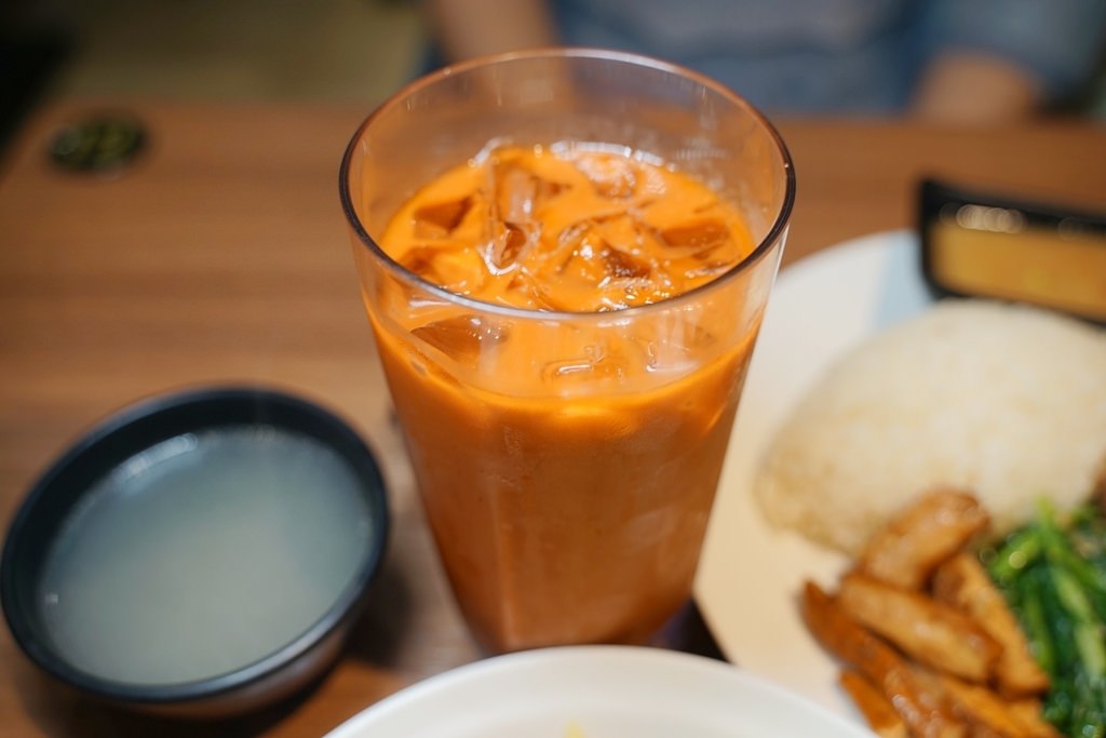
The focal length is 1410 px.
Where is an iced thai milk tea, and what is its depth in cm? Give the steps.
Pixel: (564, 380)
Endpoints: (564, 142), (572, 642)
Apparent span = √((572 - 564)² + (642 - 142)²) = 500 px
Physical span ≈ 10.3 cm
Depth = focal length × physical span / apparent span = 1410 × 10.3 / 500 = 29.0 cm
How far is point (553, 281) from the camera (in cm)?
28.4
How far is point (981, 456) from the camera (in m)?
0.397
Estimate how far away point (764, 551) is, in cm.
36.7
